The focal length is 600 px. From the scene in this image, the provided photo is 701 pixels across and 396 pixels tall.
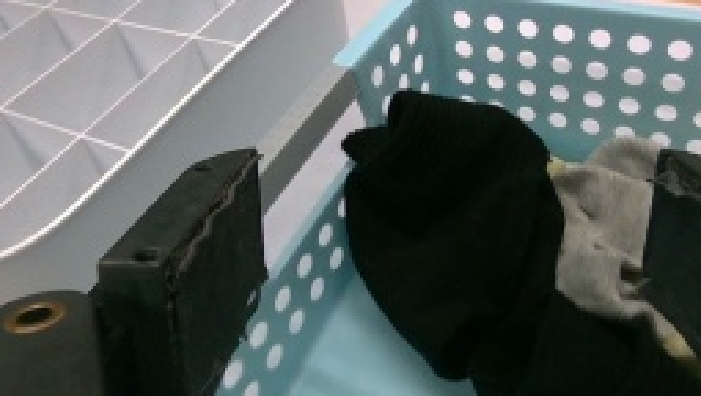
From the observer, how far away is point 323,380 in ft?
0.765

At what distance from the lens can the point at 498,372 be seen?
19.0cm

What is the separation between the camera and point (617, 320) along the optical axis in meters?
0.174

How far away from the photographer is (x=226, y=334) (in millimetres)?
85

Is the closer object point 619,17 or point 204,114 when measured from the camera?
point 619,17

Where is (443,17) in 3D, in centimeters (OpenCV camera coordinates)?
(4.2, -8.0, 25.8)

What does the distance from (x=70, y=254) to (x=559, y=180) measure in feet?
0.603

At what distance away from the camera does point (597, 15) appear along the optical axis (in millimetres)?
220

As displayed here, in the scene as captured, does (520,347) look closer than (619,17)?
Yes

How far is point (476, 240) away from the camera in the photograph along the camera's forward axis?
0.209m

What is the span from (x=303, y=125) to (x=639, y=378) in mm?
130

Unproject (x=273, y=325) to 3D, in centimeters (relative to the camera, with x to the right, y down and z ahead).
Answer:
(-2.6, 4.4, 21.7)

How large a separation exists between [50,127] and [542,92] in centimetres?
22.7

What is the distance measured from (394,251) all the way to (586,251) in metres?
0.069

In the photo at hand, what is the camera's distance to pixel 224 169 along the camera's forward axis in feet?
0.305

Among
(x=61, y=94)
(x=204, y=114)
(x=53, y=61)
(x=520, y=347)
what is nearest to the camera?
(x=520, y=347)

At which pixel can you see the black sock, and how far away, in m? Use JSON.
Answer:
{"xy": [454, 218], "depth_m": 0.218}

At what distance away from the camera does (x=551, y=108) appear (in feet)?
0.861
